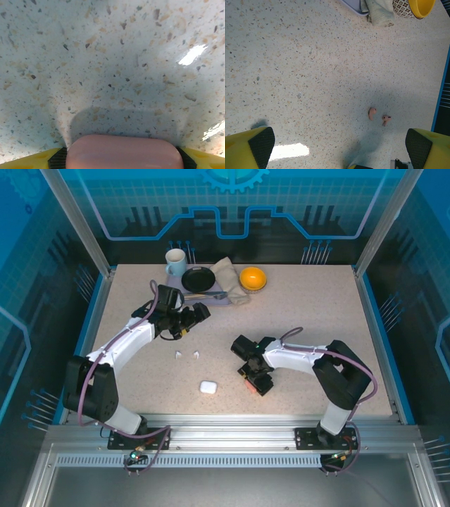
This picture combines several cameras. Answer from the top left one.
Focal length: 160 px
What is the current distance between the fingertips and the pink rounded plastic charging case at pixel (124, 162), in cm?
about 2.3 centimetres
